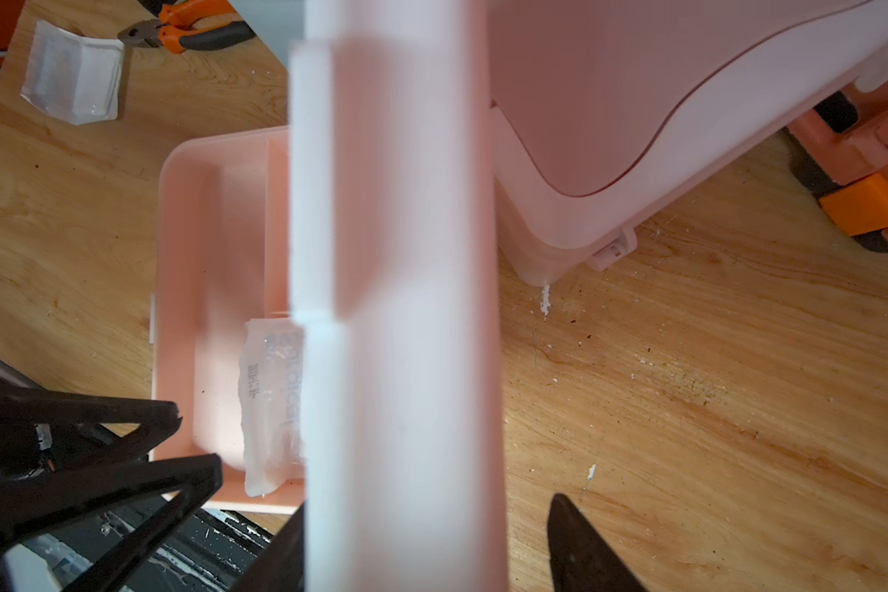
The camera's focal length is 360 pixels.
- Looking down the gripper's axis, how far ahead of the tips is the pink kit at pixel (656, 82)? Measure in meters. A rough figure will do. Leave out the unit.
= 0.13
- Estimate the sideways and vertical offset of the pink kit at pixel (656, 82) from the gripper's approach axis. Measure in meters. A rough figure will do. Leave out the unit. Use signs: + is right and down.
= (0.10, -0.10)
